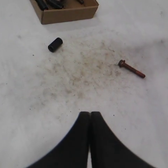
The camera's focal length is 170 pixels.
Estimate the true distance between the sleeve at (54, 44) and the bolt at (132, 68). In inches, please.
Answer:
Around 7.7 in.
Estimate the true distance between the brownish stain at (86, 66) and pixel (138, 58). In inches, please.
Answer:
Around 6.2 in.
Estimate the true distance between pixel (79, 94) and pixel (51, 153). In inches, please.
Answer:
Around 11.3 in.
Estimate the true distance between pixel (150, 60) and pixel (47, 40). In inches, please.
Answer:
Around 11.1 in.
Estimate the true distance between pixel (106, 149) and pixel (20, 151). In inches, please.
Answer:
Around 9.7 in.
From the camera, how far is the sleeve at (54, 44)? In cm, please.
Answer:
Around 38.1 cm.
